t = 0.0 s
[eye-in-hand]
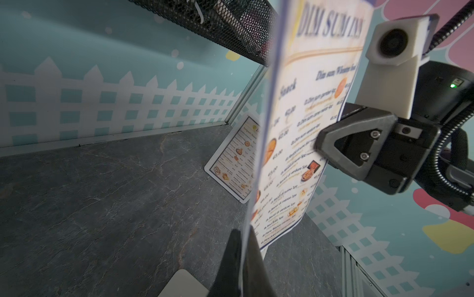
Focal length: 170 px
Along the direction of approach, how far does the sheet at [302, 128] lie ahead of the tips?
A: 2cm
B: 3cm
B

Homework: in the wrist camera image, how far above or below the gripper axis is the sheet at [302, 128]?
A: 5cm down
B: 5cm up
B

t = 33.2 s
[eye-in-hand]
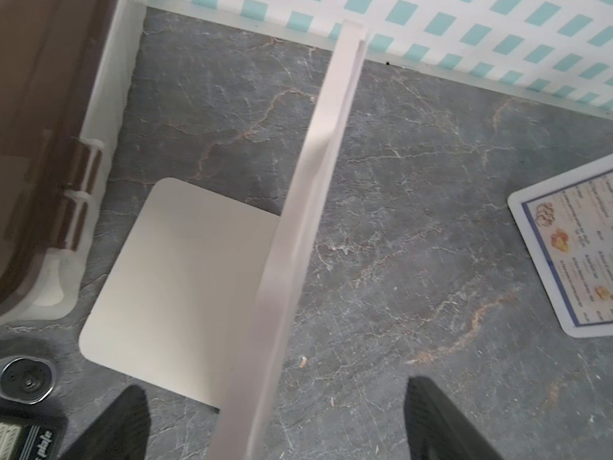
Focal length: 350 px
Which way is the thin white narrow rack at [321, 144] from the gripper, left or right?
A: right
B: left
A

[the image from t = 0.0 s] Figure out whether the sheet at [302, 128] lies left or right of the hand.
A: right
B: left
A

